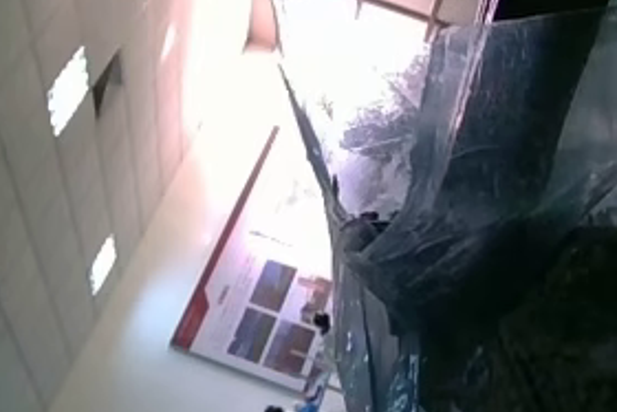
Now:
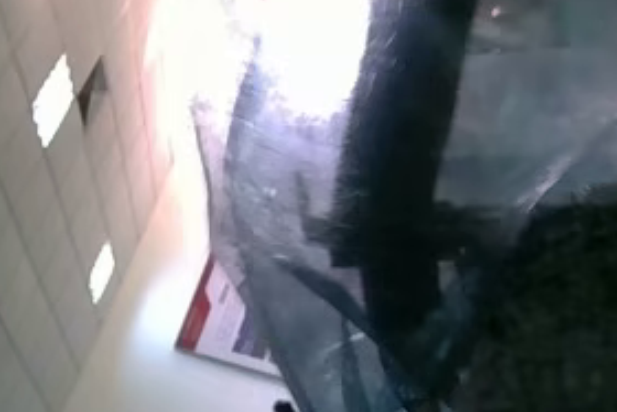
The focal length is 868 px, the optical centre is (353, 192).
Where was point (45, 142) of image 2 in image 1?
[57, 130]
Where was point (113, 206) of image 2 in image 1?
[119, 198]
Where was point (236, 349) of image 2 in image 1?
[231, 351]
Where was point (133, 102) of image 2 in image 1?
[147, 97]
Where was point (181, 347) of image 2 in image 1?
[177, 344]
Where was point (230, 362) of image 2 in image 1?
[224, 363]
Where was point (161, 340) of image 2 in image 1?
[157, 336]
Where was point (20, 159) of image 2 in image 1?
[31, 146]
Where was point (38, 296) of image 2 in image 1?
[38, 283]
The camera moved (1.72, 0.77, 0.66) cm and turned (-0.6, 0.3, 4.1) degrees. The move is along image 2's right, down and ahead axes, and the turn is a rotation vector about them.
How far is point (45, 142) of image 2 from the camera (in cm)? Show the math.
Match in image 1: (57, 130)
Lens distortion: small
Without the rotation = (57, 130) rotated by (0.6, -0.3, -4.1) degrees = (48, 142)
Shift in x = 48 - 45 = 3 px, too small to triangulate
Estimated depth: about 650.6 cm
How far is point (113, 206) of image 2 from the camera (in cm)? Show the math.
Match in image 1: (119, 198)
Lens distortion: small
Without the rotation = (119, 198) rotated by (0.6, -0.3, -4.1) degrees = (115, 206)
Shift in x = 115 - 113 = 2 px, too small to triangulate
Estimated depth: about 827.3 cm
